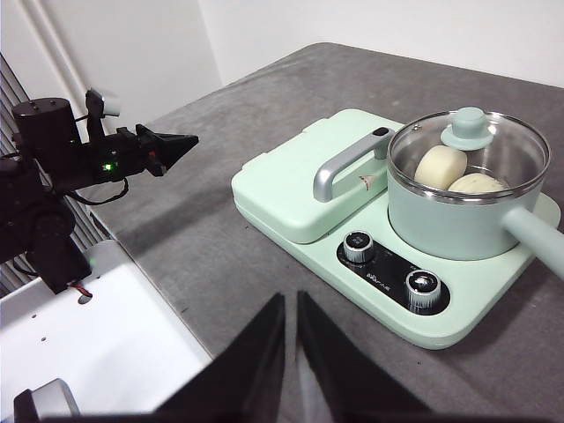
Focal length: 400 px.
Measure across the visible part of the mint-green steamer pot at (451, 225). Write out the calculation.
Real size ≈ 16.4 cm
Opposite edges: (467, 259), (492, 113)
Apparent size = √((492 − 467)² + (259 − 113)²) = 148 px
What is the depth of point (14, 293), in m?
0.58
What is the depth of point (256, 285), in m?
0.52
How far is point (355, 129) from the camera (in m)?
0.60
